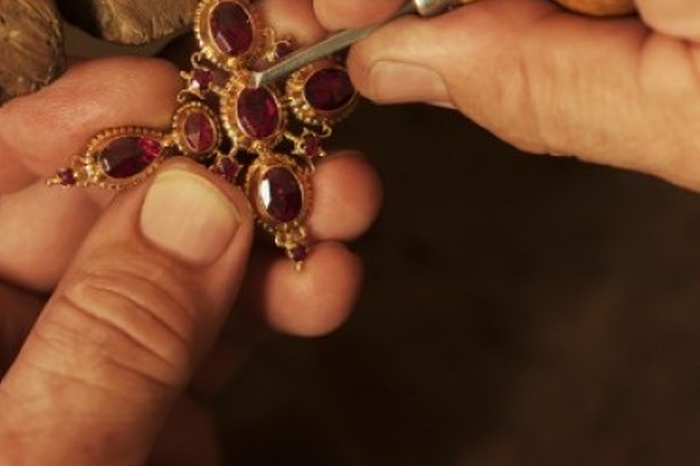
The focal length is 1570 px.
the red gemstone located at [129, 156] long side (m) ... 0.01
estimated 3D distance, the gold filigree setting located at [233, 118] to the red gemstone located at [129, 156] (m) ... 0.02
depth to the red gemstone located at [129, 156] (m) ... 0.25
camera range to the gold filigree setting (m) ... 0.25
